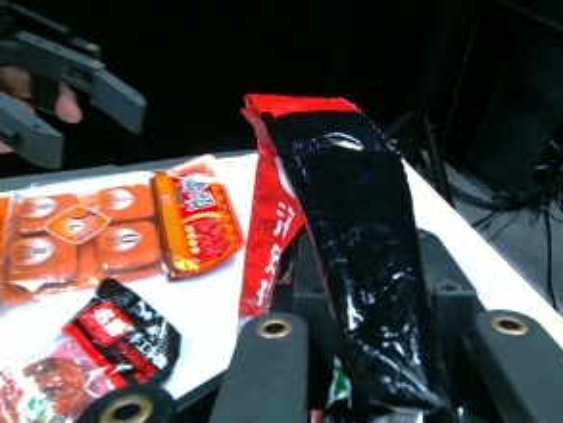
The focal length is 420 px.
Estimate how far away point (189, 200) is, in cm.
51.4
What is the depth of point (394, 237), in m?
0.087
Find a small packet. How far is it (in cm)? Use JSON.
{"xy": [202, 233], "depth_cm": 47.7}
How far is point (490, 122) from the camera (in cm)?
161.9
